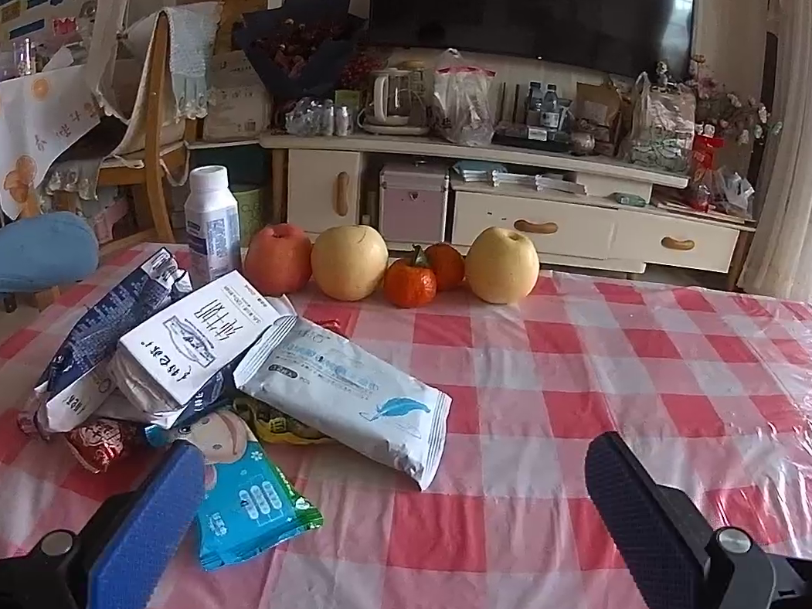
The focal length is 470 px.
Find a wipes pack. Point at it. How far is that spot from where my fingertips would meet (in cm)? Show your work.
Where the fingertips would meet: pixel (398, 437), depth ≈ 12.9 cm
Wipes pack: pixel (308, 374), depth ≈ 28.9 cm
Forward = object depth − fingertip depth = 28.9 − 12.9 = 16.0 cm
Right of the fingertips ≈ -5.4 cm
Down from the fingertips ≈ 0.5 cm
Straight-line distance = √(forward² + right² + down²) = √(16.0² + (-5.4)² + 0.5²) = 16.9 cm
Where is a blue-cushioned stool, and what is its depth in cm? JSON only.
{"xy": [29, 255], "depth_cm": 65.3}
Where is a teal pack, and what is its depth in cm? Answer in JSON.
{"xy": [253, 510], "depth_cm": 23.2}
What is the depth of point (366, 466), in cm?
29.3
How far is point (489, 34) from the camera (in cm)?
143.2
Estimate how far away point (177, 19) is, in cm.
111.1
